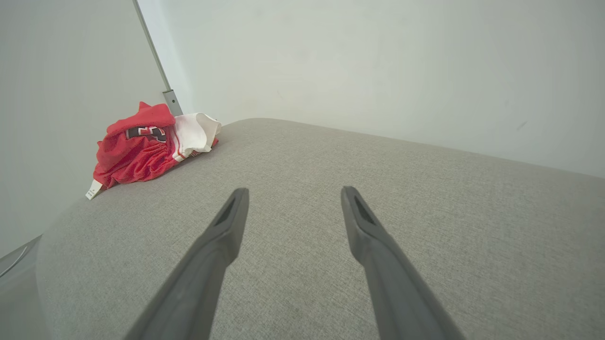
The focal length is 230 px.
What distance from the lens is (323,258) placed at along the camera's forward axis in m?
0.201

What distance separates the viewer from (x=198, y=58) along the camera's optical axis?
0.863 metres

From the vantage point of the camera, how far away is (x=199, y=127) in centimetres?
38.8

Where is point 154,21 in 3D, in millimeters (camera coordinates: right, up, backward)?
(-565, 633, -845)

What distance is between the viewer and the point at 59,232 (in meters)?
0.332

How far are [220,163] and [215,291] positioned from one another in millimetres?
329

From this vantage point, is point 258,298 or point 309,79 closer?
point 258,298

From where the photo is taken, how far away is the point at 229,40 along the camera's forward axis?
0.723m

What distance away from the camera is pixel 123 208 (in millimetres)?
328

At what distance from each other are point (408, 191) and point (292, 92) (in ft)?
1.740

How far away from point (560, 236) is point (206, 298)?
0.274 metres

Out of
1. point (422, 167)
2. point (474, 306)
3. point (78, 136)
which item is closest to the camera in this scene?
point (474, 306)

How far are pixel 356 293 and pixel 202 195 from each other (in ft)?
0.769

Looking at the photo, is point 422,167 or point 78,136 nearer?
point 422,167

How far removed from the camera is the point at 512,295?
0.501ft

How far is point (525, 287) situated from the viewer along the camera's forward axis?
0.508ft

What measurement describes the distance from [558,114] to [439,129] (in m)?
0.186

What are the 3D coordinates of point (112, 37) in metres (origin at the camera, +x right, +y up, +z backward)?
(-0.668, 0.527, -0.770)

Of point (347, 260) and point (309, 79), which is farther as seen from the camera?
point (309, 79)

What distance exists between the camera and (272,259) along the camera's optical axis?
209mm

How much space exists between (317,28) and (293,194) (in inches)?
18.39

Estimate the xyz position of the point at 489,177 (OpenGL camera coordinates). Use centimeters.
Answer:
(21.8, 1.2, -26.4)

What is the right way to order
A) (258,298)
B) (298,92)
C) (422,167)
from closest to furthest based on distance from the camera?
(258,298)
(422,167)
(298,92)
